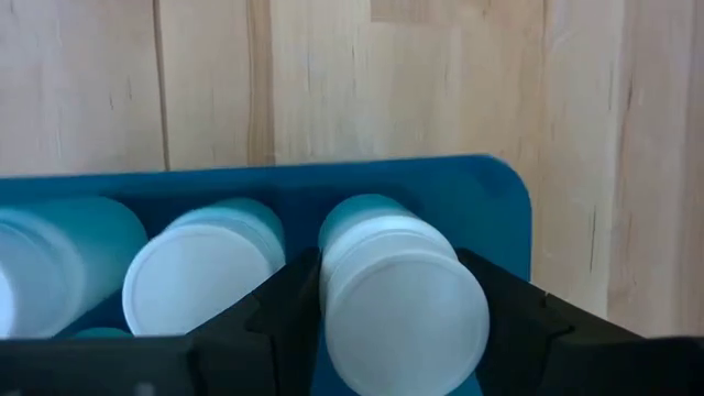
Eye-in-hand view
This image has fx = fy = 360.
- How far from the camera would you say the white pill bottle @ 402,308 is?
- 3.0 inches
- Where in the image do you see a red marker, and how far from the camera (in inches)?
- Red marker not visible
- Locate any cap and estimate the distance from the camera (inches).
- 330,297, 3.1 inches
- Between the spot at pixel 70,174 and the spot at pixel 109,190, how far is it?
- 1.0 inches
- which of the spot at pixel 240,51 and the spot at pixel 131,252 does the camera see from farther away
- The spot at pixel 240,51
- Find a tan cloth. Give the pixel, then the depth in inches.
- Not visible
